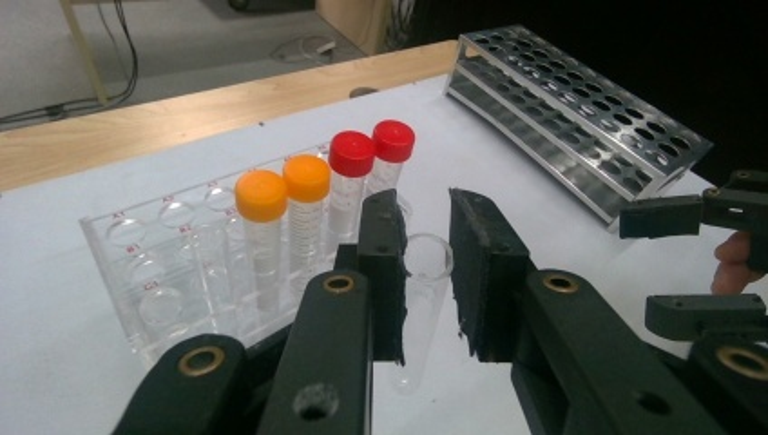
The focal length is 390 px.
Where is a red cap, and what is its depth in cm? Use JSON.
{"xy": [354, 149], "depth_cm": 17.7}
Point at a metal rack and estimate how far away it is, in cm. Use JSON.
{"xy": [609, 145], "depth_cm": 37.1}
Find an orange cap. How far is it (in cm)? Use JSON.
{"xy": [259, 187], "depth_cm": 15.8}
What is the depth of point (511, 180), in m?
0.390
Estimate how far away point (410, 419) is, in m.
0.226
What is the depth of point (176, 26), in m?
1.839
